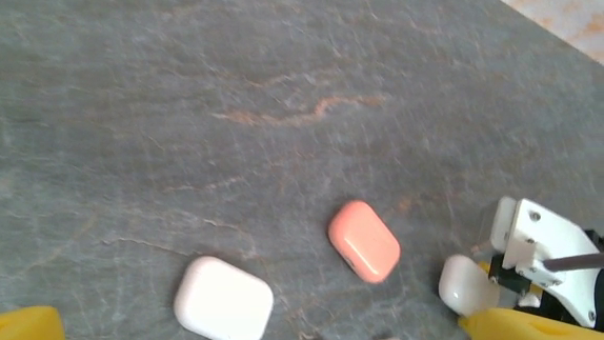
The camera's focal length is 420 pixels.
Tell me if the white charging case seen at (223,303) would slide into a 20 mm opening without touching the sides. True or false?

false

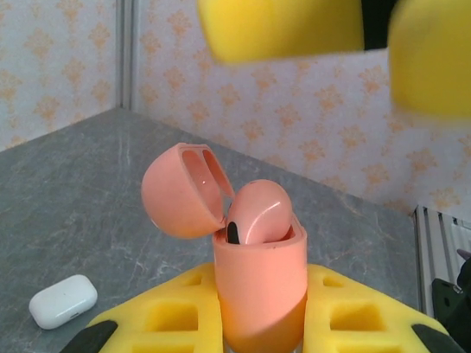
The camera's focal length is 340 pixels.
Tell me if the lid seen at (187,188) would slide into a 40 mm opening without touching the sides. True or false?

true

